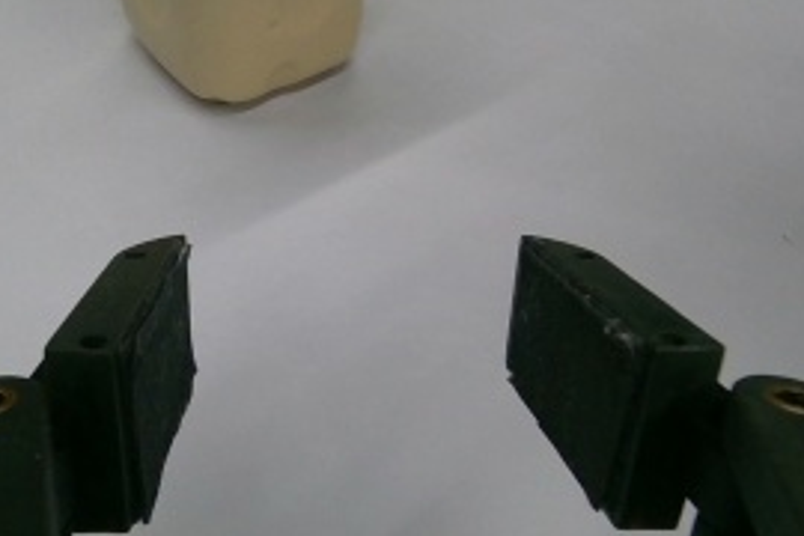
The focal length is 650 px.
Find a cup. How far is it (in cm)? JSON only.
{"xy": [245, 4], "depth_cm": 22.1}
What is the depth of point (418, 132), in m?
0.264
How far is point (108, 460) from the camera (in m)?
0.076
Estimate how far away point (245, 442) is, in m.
0.181
